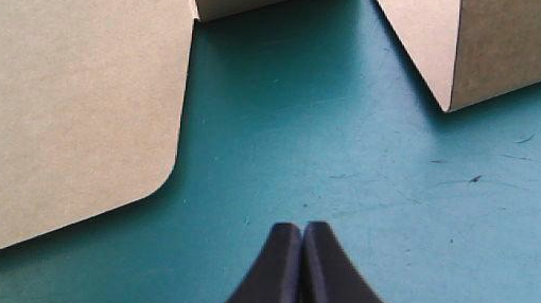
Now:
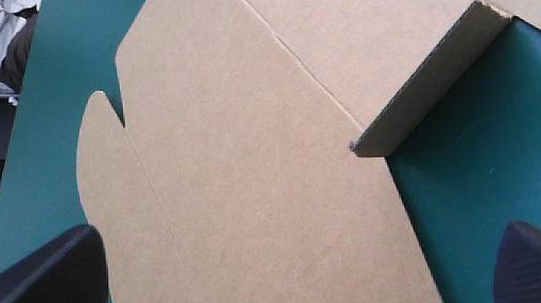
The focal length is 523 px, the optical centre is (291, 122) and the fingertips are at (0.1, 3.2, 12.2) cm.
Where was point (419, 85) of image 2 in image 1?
out of view
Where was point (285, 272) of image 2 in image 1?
[20, 69]
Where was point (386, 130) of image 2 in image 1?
out of view
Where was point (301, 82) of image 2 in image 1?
out of view
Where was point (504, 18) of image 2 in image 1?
out of view
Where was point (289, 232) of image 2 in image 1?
[48, 35]
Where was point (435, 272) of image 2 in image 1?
[181, 133]
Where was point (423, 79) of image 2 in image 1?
out of view
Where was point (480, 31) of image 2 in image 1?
out of view
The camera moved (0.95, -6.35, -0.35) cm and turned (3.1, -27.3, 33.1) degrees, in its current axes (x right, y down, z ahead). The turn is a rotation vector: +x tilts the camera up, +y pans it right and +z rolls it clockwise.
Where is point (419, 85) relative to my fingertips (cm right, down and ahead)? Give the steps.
Same point in image 1: out of view, so can't triangulate
Depth by eye ≈ 26.7 cm
Right of the camera = (x - centre x) * depth / focal length = (419 - 291) * 26.7 / 523 = 6.5 cm
Down from the camera = (y - centre y) * depth / focal length = (85 - 122) * 26.7 / 523 = -1.9 cm
From the fingertips = (right, down, depth) - fingertips = (6.5, -1.9, 26.7) - (0.1, 3.2, 12.2) = (6.4, -5.1, 14.5) cm
Between the fingers? no
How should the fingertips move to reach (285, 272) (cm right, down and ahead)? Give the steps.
Same point in image 1: (20, 69)
Lens distortion: small
With the camera's turn undone = (20, 69) rotated by (-3.1, 27.3, -33.1) degrees = (299, 174)
Disparity in y = 174 - 272 = -98 px
Pixels from centre = 174 - 122 = 52 px
Depth = (focal length * move down - pixels from centre * move ahead) / disparity = (523 * (-6.35) - 52 * (-0.35)) / (-98) = (-3321.05 - (-18.2)) / (-98) = -3302.85 / (-98) = 33.7 cm
Right of the camera = (x - centre x) * depth / focal length = (285 - 291) * 33.7 / 523 = -0.4 cm
Down from the camera = (y - centre y) * depth / focal length = (272 - 122) * 33.7 / 523 = 9.7 cm
From the fingertips = (right, down, depth) - fingertips = (-0.4, 9.7, 33.7) - (0.1, 3.2, 12.2) = (-0.5, 6.5, 21.5) cm
Between the fingers? no
